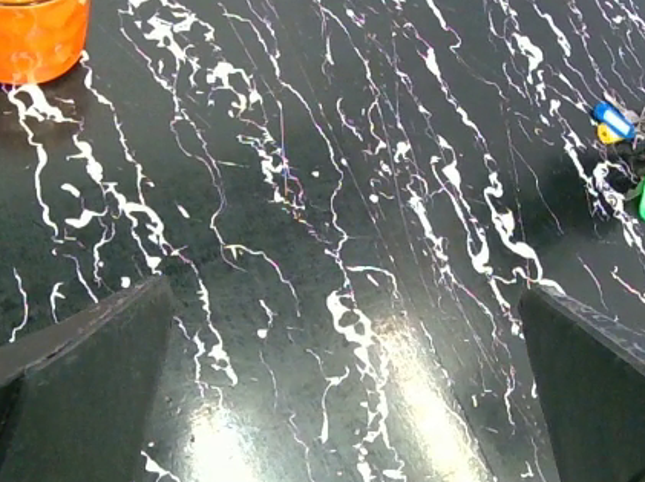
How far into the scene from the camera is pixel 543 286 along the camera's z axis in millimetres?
486

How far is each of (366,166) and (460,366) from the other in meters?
0.167

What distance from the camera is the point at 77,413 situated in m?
0.099

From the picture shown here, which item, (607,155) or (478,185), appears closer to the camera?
(478,185)

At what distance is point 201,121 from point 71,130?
0.279 ft

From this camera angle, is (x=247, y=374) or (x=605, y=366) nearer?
(x=605, y=366)

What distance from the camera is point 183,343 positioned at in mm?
373

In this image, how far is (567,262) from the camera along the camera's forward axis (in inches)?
19.89

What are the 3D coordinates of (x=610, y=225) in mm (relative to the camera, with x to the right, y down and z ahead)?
(267, -14, 538)

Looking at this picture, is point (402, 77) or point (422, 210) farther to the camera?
point (402, 77)

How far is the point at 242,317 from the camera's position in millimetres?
391

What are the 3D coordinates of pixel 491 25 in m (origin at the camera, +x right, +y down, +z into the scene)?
(0.166, -0.212, 0.569)

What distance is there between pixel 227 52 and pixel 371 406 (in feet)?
0.913

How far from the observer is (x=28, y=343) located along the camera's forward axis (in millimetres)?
97

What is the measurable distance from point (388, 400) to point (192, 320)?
0.142 metres

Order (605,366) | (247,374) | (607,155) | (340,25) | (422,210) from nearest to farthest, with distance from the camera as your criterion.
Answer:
(605,366)
(247,374)
(422,210)
(340,25)
(607,155)

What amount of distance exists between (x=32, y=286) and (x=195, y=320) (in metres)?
0.094

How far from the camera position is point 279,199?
0.427m

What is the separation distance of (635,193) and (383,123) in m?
0.274

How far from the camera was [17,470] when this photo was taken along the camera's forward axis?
0.082 metres

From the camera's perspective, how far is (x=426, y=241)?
46.0cm

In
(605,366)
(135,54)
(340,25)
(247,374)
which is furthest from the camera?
(340,25)

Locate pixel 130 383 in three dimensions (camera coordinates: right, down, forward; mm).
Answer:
(-38, 28, 122)
